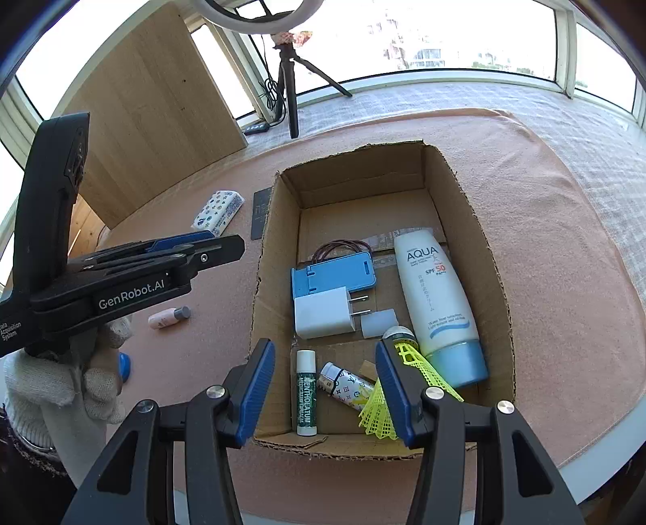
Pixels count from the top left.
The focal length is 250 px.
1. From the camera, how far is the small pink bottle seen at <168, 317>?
27.6 centimetres.
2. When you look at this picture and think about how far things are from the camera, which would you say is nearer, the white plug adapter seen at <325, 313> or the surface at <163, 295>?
The surface at <163, 295>.
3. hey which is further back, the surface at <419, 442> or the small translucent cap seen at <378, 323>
The small translucent cap seen at <378, 323>.
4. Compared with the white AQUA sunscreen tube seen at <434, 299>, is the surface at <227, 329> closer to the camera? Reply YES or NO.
NO.
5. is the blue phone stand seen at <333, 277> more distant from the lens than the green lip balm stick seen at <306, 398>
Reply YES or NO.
YES.
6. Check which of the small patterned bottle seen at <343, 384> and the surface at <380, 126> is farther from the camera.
The surface at <380, 126>.
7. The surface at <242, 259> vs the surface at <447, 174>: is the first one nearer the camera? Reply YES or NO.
NO.
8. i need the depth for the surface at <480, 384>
15.0 centimetres.
